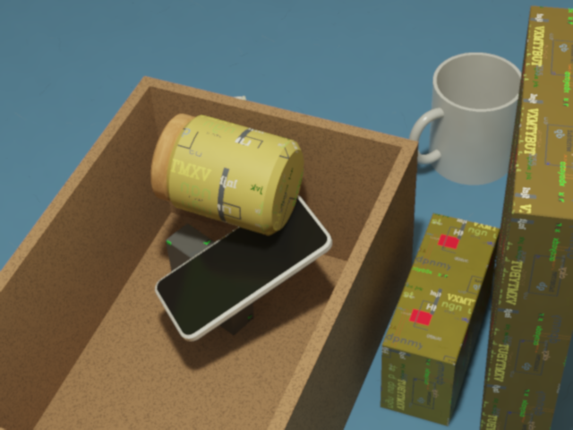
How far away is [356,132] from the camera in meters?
0.984

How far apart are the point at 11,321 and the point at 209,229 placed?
28.1 centimetres

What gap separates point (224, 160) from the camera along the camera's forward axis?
3.096 ft

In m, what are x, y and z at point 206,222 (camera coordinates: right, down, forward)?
(-0.080, 0.008, 1.148)

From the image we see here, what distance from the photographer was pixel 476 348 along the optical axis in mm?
1033

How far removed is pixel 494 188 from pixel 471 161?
4.2 centimetres

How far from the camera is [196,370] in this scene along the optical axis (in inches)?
40.41

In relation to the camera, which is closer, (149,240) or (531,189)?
(531,189)

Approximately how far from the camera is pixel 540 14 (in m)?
0.887

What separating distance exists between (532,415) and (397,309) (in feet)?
0.449

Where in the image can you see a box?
[438,319]

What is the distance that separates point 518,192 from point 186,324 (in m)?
0.337

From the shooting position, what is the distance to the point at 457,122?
1118 millimetres

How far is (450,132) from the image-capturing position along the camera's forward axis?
1.132m

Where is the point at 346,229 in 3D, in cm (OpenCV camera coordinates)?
(5.5, 1.4, 107.4)

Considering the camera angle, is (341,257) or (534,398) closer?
(534,398)

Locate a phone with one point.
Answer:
(239,271)

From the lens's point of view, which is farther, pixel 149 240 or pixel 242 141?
pixel 149 240

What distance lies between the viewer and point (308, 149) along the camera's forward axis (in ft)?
3.332
